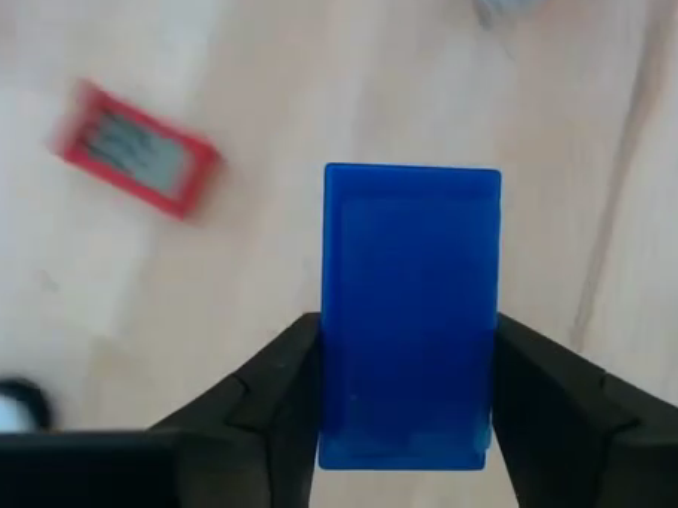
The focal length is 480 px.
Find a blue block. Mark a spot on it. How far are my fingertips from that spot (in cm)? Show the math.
Where the fingertips would meet: pixel (398, 328), depth ~ 11.0 cm
Blue block: pixel (412, 216), depth ~ 9.2 cm
Forward = object depth - fingertip depth = 9.2 - 11.0 = -1.8 cm
Right of the fingertips ~ 0.1 cm
Down from the fingertips ~ -2.4 cm
Total distance = sqrt(forward**2 + right**2 + down**2) = sqrt((-1.8)**2 + 0.1**2 + (-2.4)**2) = 3.0 cm
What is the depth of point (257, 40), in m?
0.228
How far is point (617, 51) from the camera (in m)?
0.216
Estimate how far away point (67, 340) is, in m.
0.216
